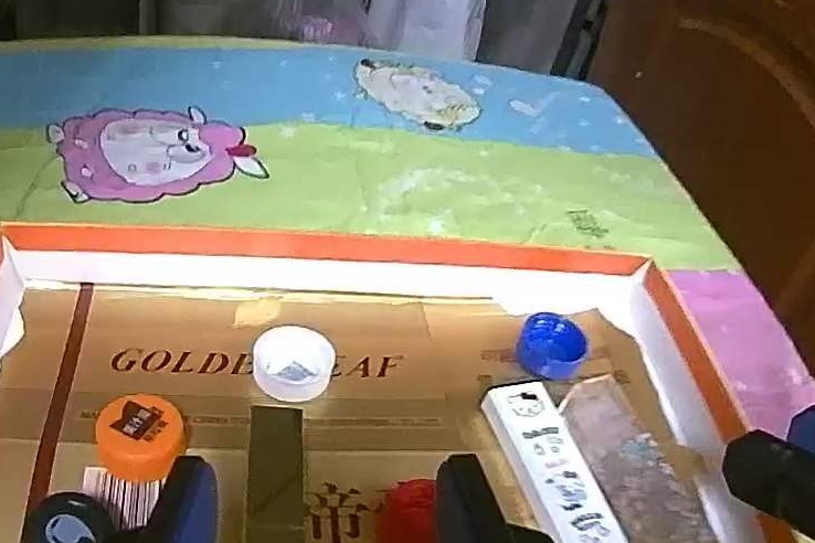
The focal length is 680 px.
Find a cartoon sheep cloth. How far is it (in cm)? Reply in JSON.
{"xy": [133, 157], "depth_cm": 36.9}
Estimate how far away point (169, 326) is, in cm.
27.4
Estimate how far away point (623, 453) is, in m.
0.229
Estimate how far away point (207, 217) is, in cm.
33.6
